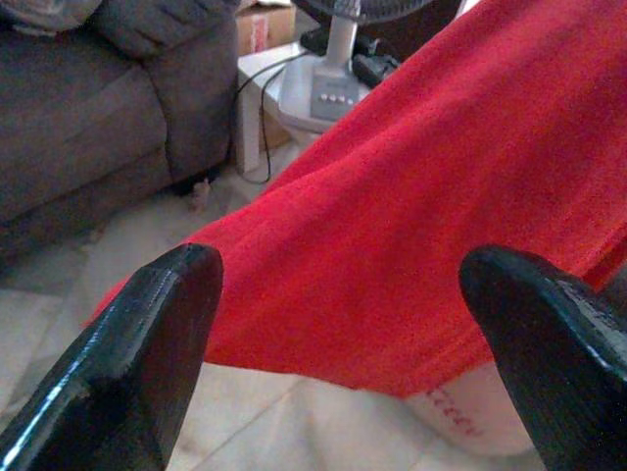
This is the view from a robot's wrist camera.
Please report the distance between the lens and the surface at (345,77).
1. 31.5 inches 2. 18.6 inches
1
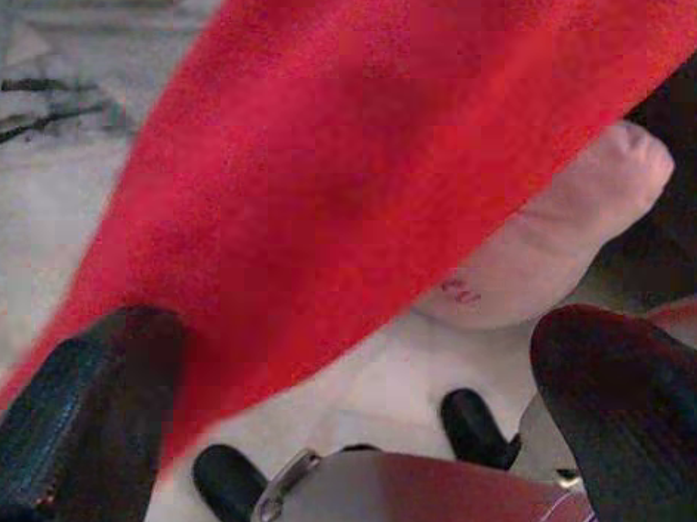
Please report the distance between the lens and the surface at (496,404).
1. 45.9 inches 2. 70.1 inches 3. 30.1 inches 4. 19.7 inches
3
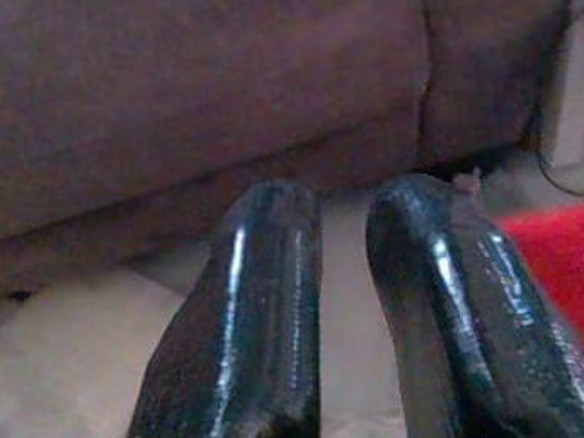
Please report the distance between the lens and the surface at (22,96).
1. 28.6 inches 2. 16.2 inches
1
